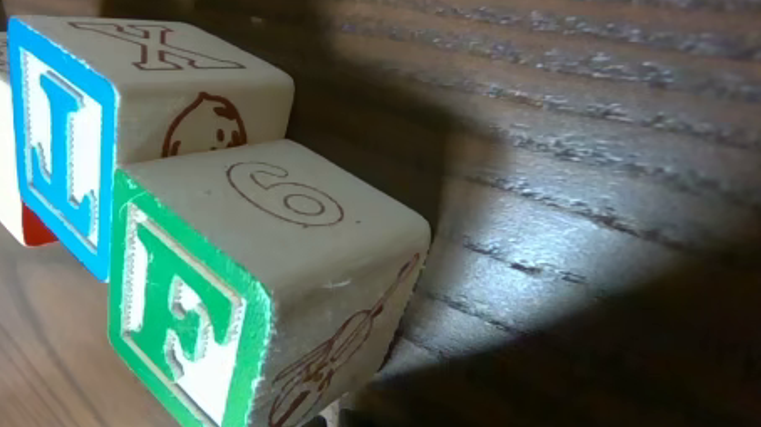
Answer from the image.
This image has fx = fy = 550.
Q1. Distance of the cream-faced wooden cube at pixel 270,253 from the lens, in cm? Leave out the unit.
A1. 5.8

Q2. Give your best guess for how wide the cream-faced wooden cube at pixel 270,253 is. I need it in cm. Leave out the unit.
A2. 4.1

